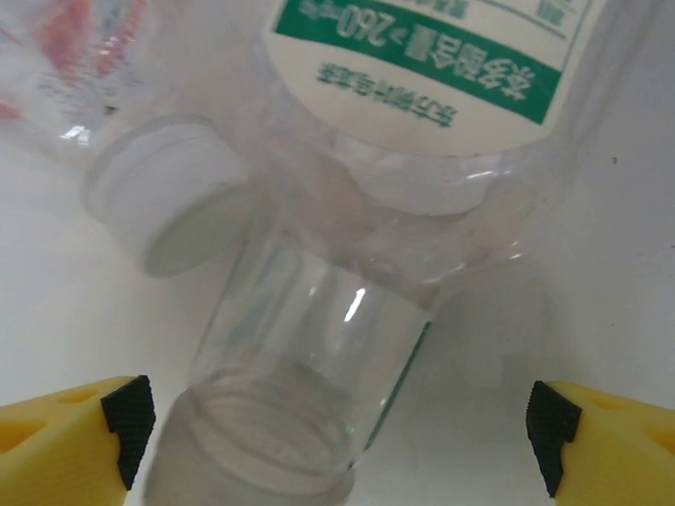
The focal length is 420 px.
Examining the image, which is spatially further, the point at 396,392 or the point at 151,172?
the point at 396,392

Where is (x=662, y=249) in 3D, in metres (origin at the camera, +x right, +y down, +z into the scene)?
(0.081, -0.001, 0.101)

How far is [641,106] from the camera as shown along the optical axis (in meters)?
0.105

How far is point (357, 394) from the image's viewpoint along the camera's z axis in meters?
0.111

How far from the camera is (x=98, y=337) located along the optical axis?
12.7cm

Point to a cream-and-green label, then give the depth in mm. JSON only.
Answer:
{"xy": [422, 54], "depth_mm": 53}

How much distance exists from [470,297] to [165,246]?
0.075 metres

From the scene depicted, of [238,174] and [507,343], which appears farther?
[507,343]

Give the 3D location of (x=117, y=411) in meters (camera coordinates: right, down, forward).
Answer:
(-0.043, 0.032, 0.082)

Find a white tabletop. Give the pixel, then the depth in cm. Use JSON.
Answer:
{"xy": [622, 265], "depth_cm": 10.3}

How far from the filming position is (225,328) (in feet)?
0.393

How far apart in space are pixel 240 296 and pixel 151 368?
35mm

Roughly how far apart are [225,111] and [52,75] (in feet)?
0.215

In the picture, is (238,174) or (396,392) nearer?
(238,174)

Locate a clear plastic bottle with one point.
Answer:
(317,349)

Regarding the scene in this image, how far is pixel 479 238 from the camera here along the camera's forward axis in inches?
4.31

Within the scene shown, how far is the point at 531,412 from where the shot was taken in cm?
9.5

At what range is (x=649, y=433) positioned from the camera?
0.070 metres

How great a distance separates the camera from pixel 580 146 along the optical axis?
10.7cm
